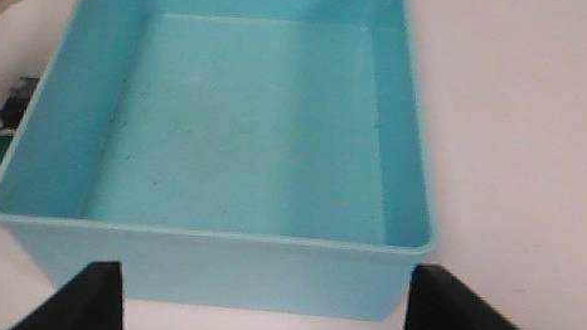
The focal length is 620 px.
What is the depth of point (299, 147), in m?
0.488
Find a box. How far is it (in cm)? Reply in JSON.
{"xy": [217, 140], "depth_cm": 49.1}
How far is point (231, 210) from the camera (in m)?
0.449
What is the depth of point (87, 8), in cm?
44.9
